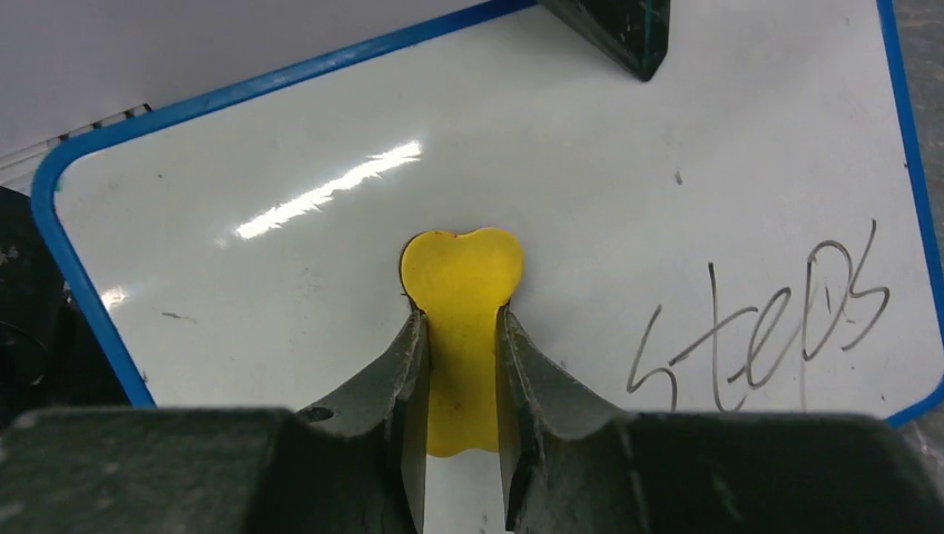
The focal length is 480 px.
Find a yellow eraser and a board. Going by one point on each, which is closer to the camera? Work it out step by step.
Yellow eraser: at (460, 269), depth ≈ 14.2 cm
Board: at (706, 194), depth ≈ 17.3 cm
Comparison: 14.2 < 17.3
Closer: yellow eraser
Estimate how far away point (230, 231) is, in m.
0.14
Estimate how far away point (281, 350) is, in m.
0.15
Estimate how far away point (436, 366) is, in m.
0.14
